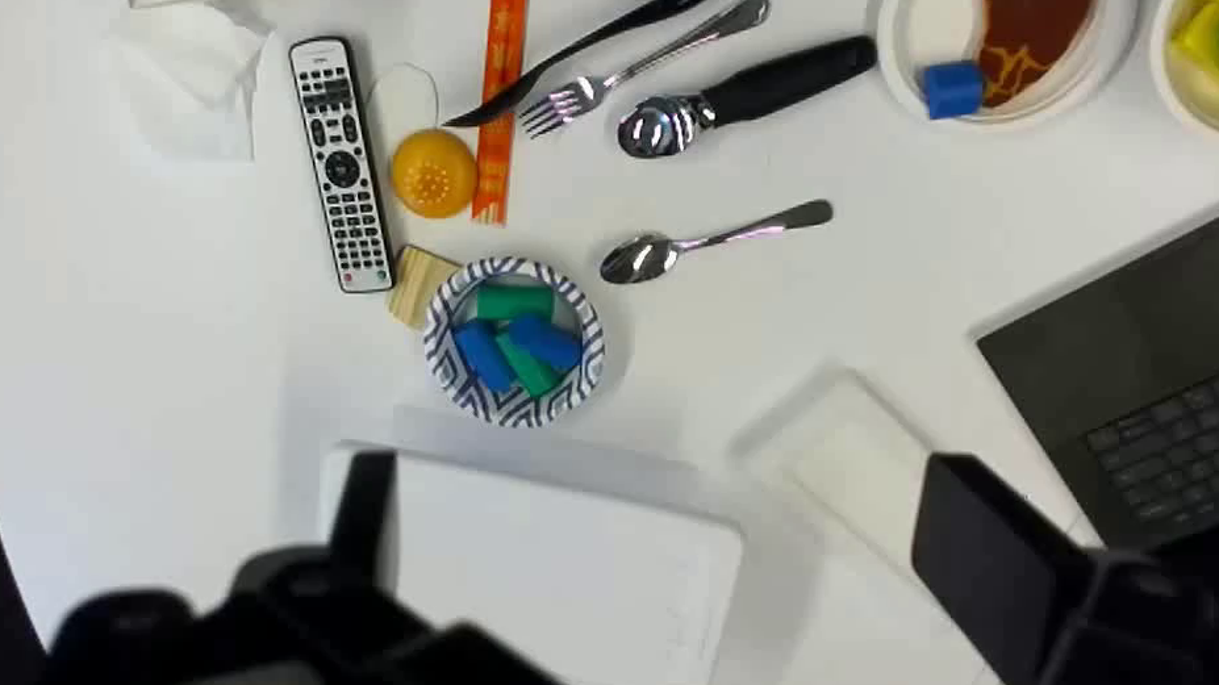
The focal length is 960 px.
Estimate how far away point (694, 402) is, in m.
0.810
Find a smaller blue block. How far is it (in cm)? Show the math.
Pixel: (475, 334)
Edges: (468, 322), (500, 393)
Size in pixels = √((500 - 468)² + (393 - 322)²) = 78 px
Actual size ≈ 6.7 cm
Depth = focal length × actual size / size in pixels = 960 × 6.7 / 78 = 82.5 cm
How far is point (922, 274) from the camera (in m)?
0.722
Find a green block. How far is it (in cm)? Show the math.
Pixel: (539, 377)
Edges: (498, 346), (550, 389)
Size in pixels = √((550 - 498)² + (389 - 346)²) = 67 px
Actual size ≈ 5.7 cm
Depth = focal length × actual size / size in pixels = 960 × 5.7 / 67 = 81.7 cm
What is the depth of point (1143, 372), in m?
0.702
